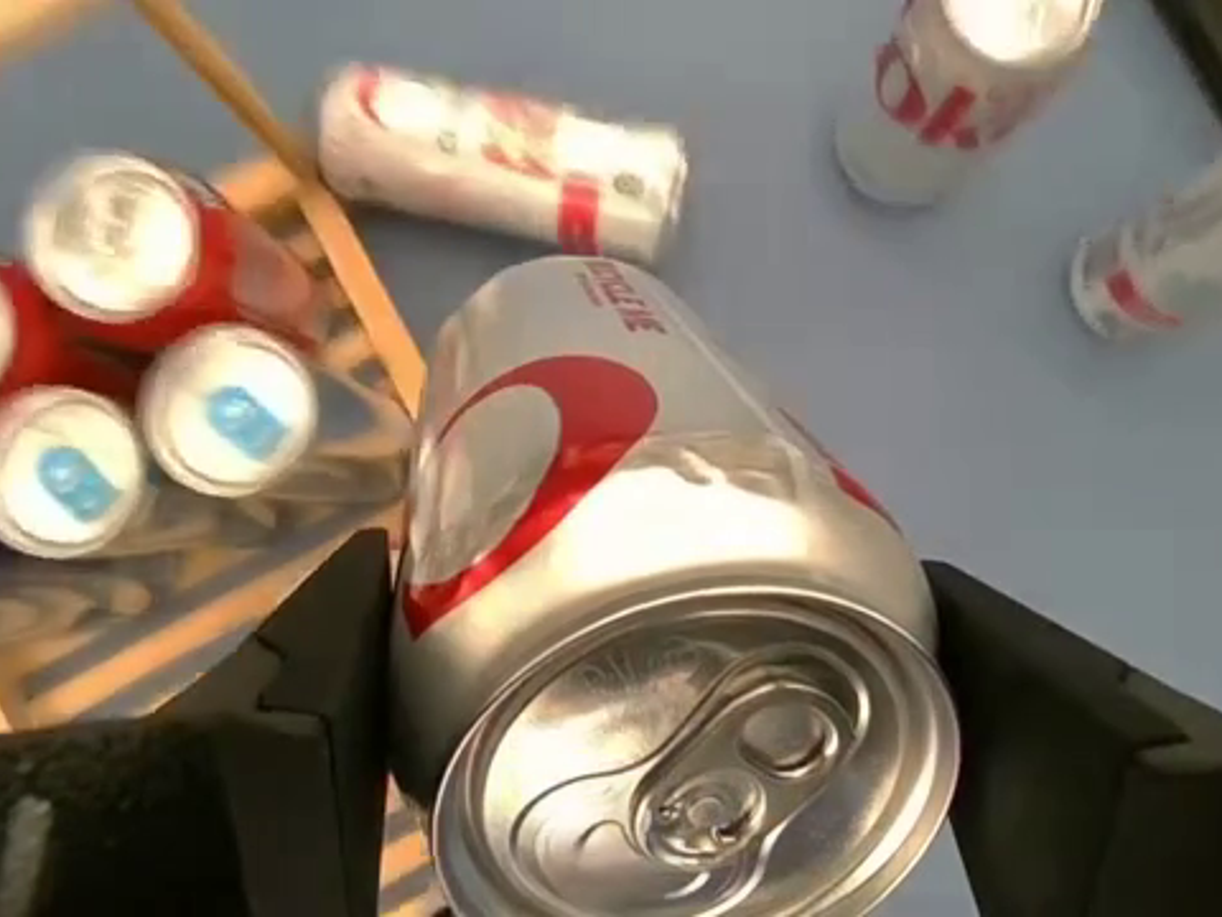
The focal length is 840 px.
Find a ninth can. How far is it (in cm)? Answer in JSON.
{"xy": [655, 666], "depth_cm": 7.7}
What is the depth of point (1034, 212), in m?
0.392
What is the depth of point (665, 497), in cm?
7.9
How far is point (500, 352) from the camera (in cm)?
11.7
